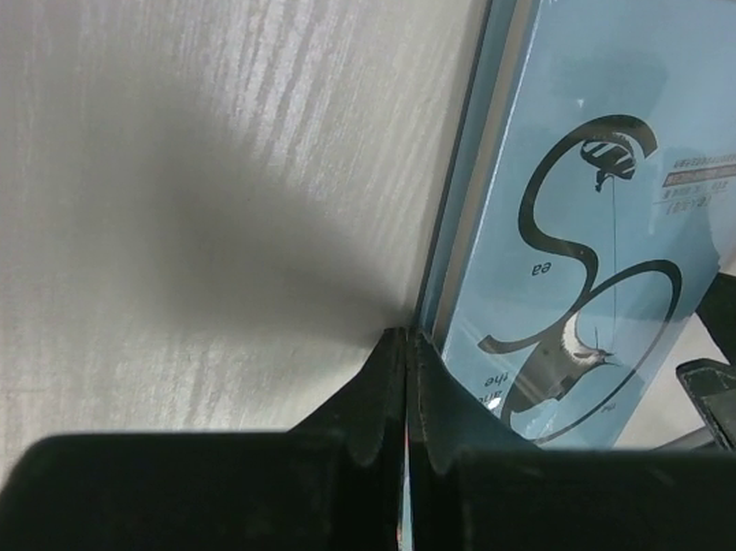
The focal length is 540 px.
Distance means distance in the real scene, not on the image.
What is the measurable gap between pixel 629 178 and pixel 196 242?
4.23 inches

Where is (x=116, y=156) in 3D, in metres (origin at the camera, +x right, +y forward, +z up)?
(-0.038, 0.084, 0.018)

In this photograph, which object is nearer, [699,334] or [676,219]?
[676,219]

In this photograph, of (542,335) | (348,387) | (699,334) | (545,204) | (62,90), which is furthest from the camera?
(699,334)

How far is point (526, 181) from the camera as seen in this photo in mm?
118

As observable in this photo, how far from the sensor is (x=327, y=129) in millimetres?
99

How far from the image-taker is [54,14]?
0.070 m

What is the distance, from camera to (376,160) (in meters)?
0.109

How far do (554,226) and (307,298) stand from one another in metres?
0.064

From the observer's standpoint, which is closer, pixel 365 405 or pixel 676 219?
pixel 365 405

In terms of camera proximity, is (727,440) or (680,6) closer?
(680,6)

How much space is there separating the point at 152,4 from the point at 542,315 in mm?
120

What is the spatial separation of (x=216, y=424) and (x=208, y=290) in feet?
0.135

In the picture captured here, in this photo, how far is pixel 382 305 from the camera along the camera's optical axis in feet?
0.444

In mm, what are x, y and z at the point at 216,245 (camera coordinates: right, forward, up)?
(-28, 102, 6)

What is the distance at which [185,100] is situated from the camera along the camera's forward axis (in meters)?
0.084

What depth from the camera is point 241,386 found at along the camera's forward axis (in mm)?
128

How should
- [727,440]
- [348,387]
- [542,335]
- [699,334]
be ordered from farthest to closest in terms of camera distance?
1. [699,334]
2. [727,440]
3. [542,335]
4. [348,387]

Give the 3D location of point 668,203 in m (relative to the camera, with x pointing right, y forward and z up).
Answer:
(0.088, 0.150, 0.021)

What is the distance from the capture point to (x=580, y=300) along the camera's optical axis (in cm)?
15.5

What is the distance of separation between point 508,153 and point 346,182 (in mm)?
35

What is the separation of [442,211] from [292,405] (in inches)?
2.52

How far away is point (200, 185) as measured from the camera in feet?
0.307
